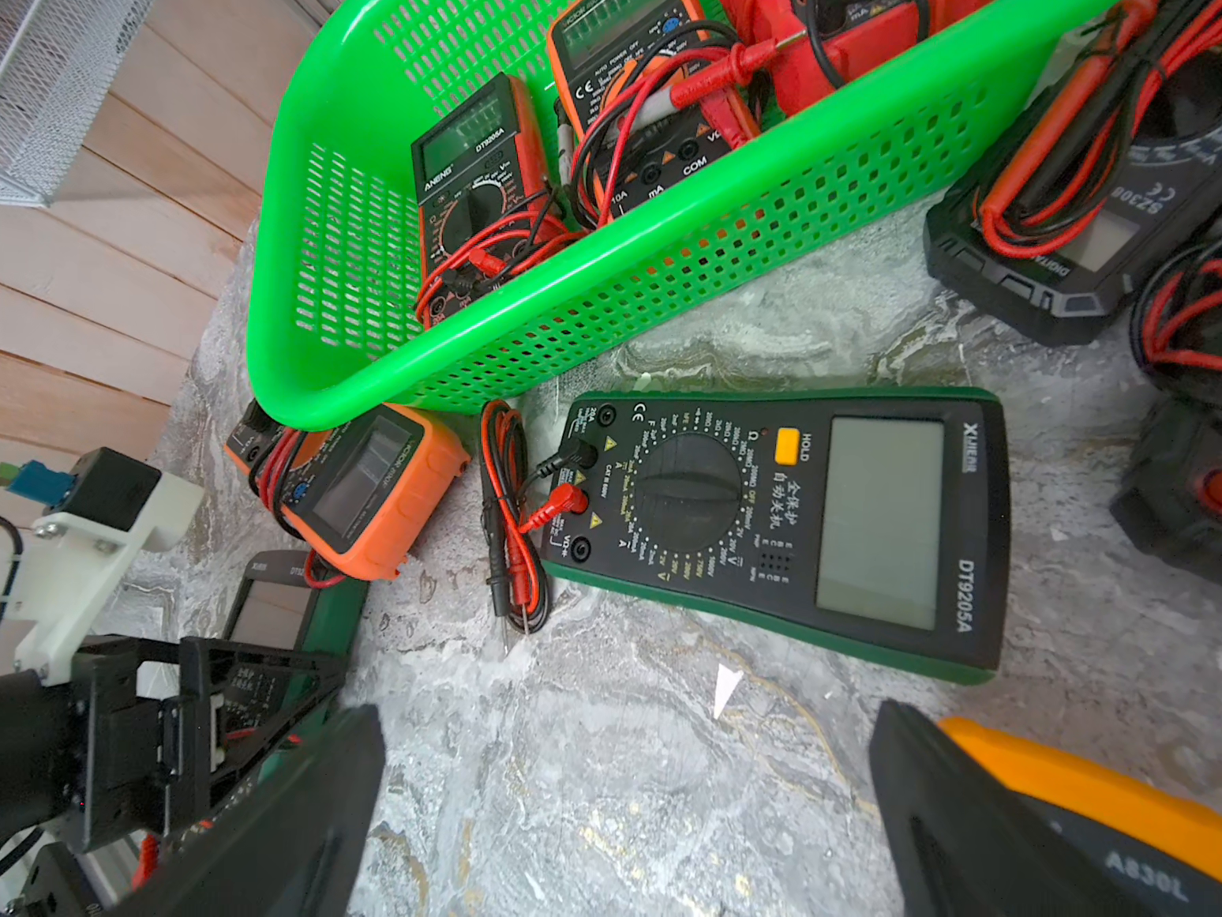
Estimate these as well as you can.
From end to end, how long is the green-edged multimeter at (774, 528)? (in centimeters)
16.3 centimeters
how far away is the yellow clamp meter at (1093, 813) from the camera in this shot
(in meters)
0.132 meters
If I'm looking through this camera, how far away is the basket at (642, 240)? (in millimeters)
166 millimeters
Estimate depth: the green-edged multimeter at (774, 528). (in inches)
7.5 inches
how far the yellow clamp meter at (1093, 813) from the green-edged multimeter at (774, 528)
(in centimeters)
10.4 centimeters
